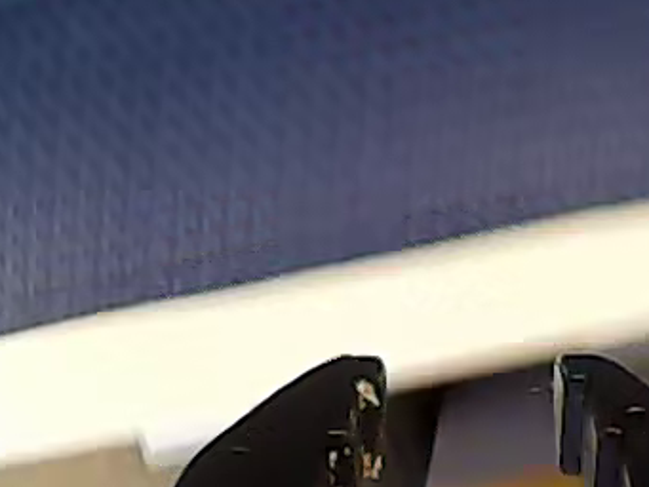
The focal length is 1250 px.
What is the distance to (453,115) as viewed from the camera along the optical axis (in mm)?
322

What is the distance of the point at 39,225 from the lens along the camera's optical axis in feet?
1.12

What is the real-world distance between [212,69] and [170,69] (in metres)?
0.01

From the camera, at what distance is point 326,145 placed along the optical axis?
327mm

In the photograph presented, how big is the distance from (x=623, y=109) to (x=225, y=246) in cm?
11.0

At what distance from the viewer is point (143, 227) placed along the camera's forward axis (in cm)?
33.7

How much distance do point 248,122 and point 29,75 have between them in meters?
0.06

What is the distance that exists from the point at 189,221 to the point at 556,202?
9.7 centimetres

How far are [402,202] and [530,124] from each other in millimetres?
39

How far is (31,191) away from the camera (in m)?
0.34

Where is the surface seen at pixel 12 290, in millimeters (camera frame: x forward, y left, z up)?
(345, 85, -13)

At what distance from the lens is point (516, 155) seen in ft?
1.05

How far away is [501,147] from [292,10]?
6.5 cm

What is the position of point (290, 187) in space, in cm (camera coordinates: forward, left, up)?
(33.0, 0.9, 1.5)

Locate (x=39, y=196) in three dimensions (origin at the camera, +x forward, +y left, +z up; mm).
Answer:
(339, 77, 12)

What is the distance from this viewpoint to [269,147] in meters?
0.33

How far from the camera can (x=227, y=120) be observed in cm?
32.9

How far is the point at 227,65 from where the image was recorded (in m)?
0.33
